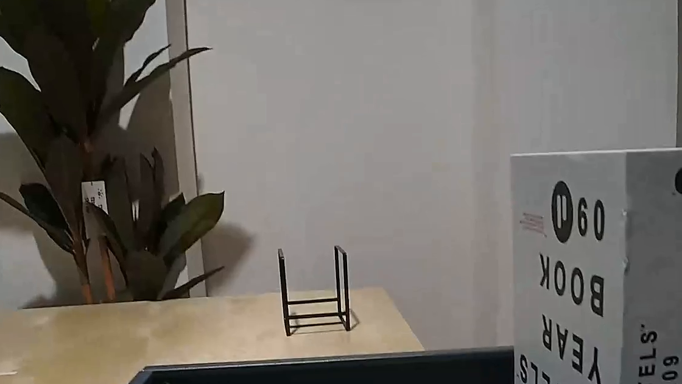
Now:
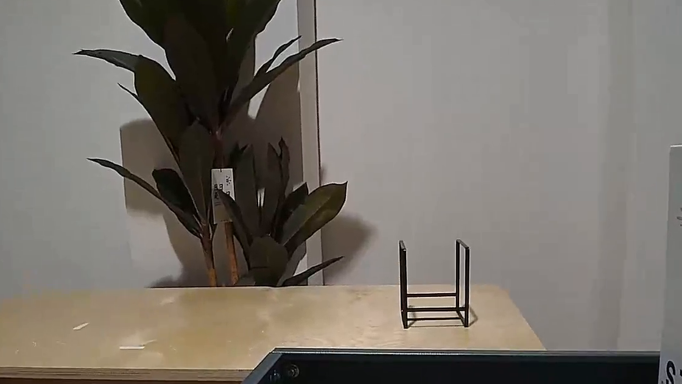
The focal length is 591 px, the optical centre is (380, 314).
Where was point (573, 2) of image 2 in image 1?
[441, 10]
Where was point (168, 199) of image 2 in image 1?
[37, 215]
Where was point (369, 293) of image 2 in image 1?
[252, 302]
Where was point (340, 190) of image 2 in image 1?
[218, 200]
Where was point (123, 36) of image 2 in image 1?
out of view
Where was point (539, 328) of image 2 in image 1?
[418, 327]
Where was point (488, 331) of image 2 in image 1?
[368, 334]
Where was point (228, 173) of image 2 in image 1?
[99, 186]
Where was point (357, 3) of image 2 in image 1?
[229, 12]
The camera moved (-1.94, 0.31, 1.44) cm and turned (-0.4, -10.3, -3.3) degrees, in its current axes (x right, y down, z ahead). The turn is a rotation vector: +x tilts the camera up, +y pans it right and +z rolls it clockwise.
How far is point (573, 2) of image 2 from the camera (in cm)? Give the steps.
Same point in image 1: (441, 10)
Lens distortion: too large to triangulate
Depth ≈ 149.1 cm
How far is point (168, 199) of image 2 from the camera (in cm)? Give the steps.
Same point in image 1: (37, 215)
Lens distortion: too large to triangulate
Depth ≈ 144.1 cm
